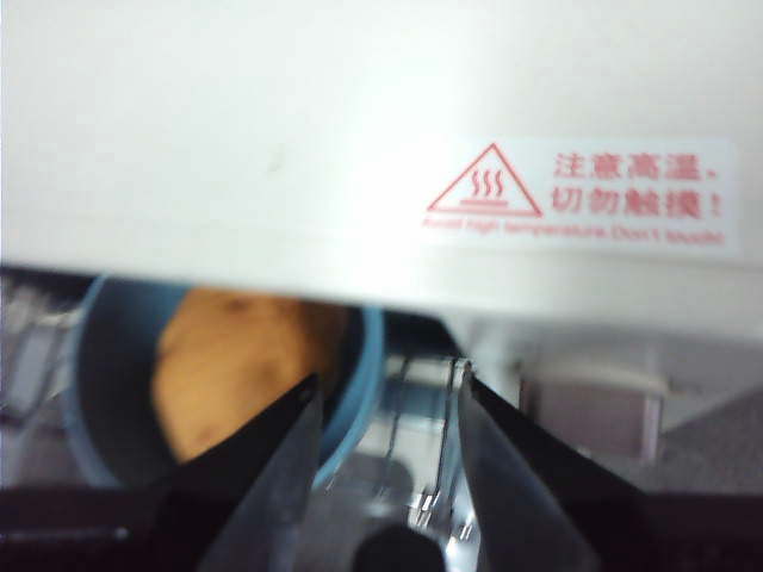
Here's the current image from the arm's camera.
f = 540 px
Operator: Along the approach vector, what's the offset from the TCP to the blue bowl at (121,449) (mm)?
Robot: 43 millimetres.
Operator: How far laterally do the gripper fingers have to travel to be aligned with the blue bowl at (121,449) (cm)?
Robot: Left: 9.6 centimetres.
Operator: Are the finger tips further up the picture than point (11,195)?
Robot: No.
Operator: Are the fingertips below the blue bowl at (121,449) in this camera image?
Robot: No.
